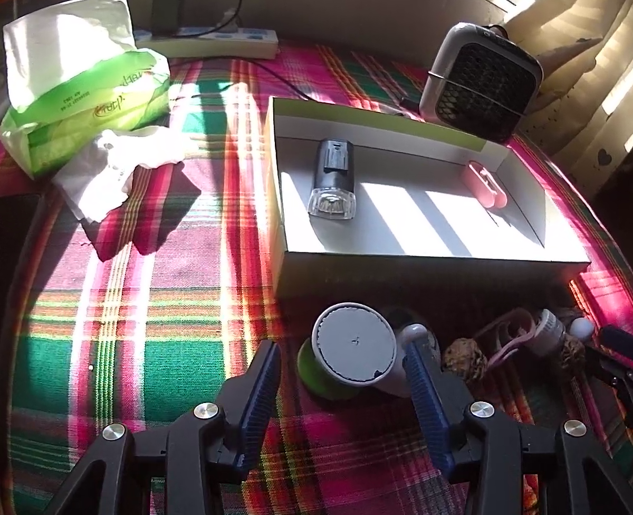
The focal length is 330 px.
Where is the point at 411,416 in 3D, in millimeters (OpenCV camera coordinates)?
(43, 73, 133)

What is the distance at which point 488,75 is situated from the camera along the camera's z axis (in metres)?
0.257

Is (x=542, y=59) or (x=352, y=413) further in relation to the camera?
(x=542, y=59)

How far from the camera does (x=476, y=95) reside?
0.276 metres

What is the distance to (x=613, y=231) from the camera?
0.691 meters

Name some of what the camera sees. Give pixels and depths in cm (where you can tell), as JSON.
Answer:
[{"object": "pink clip", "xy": [483, 184], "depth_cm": 24.4}, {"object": "white open box", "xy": [426, 269], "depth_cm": 15.2}, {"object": "green tissue pack", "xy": [83, 84]}, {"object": "power strip", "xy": [216, 43], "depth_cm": 32.6}]

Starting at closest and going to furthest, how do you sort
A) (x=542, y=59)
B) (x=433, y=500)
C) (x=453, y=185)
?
(x=433, y=500), (x=453, y=185), (x=542, y=59)

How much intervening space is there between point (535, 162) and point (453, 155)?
0.220 meters

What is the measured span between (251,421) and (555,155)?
951 millimetres

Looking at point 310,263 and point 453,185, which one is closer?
point 310,263

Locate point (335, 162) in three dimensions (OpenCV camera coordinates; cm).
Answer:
(1.1, -5.9, 19.6)

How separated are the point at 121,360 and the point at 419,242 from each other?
18.2 cm

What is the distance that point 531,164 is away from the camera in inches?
14.46

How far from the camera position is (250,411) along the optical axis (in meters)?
0.078

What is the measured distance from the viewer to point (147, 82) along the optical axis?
0.660 ft

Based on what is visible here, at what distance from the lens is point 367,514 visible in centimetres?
10.1

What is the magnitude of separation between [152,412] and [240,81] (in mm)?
309

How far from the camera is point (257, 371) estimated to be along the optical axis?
95 millimetres
